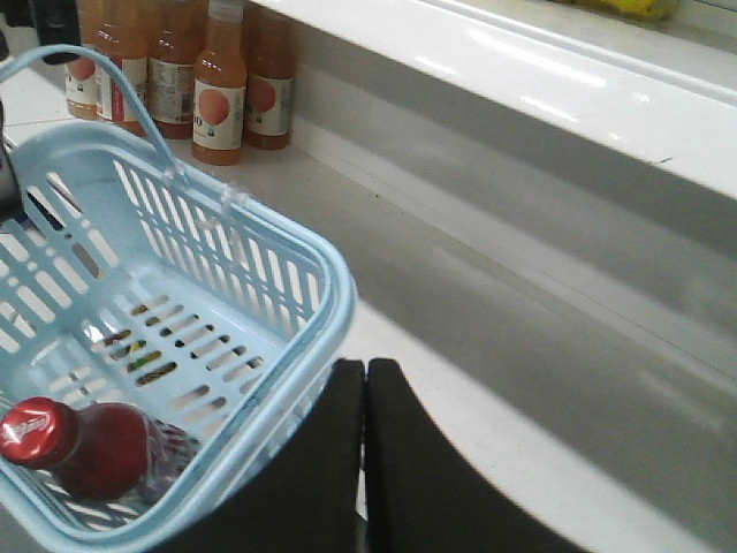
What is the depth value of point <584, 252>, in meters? 0.614 m
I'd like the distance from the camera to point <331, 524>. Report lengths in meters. 0.062 m
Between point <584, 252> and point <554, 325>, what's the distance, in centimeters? 8.5 cm
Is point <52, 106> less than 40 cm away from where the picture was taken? no
